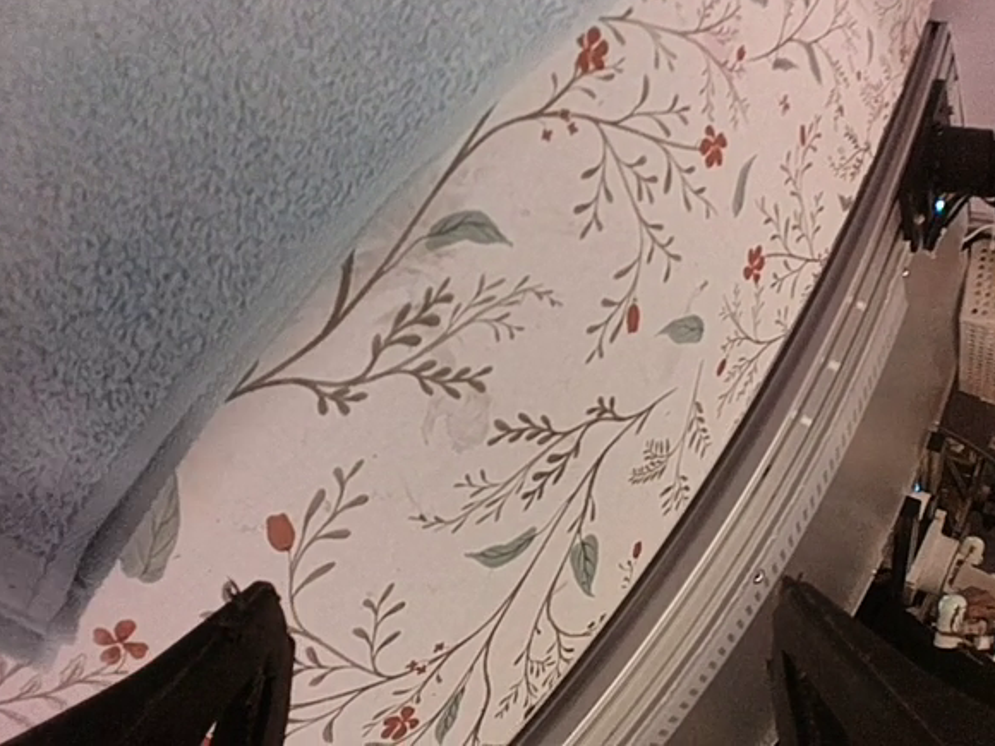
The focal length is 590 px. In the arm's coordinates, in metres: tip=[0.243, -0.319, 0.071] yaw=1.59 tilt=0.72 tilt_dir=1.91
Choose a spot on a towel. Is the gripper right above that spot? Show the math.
Towel: pixel (215, 93)
Spot straight below the gripper: (360, 477)
Gap right in the picture ≈ -0.031 m
Gap up in the picture ≈ 0.093 m
Picture right, in the arm's axes = (cos(yaw), sin(yaw)) = (cos(1.59), sin(1.59)) = (-0.019, 1.000)
Picture up, in the arm's axes = (-sin(yaw), cos(yaw)) = (-1.000, -0.019)
Move = gap right · picture right + gap up · picture up = -0.031 · (-0.019, 1.000) + 0.093 · (-1.000, -0.019) = (-0.092, -0.033) m
Goal = tip + move = (0.243, -0.319) + (-0.092, -0.033) = (0.151, -0.352) m
Length of the move = √((-0.092)² + (-0.033)²) = 0.098 m
Lined up (within 0.02 m)? 0.098 ≥ 0.02, so no
